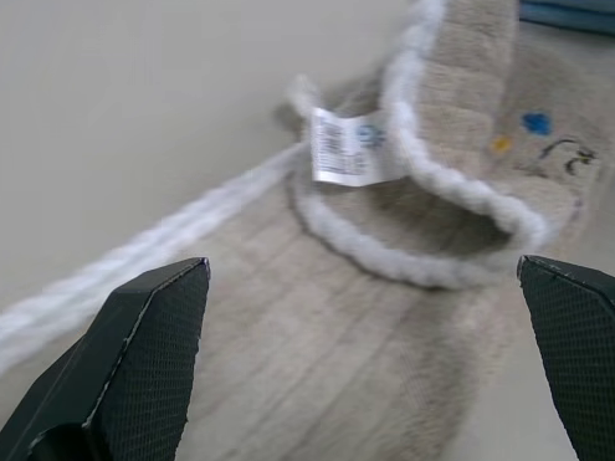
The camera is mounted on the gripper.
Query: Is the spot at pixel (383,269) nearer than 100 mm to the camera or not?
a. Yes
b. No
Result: b
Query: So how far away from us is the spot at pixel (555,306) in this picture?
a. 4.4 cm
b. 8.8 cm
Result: b
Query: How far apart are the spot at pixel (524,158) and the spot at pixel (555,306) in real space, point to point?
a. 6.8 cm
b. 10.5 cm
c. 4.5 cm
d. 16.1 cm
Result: b
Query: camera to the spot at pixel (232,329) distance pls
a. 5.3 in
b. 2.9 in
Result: a
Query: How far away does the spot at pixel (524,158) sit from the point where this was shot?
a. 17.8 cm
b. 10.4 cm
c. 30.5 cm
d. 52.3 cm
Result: a
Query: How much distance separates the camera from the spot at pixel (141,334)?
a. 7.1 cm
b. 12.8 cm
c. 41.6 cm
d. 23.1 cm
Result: a
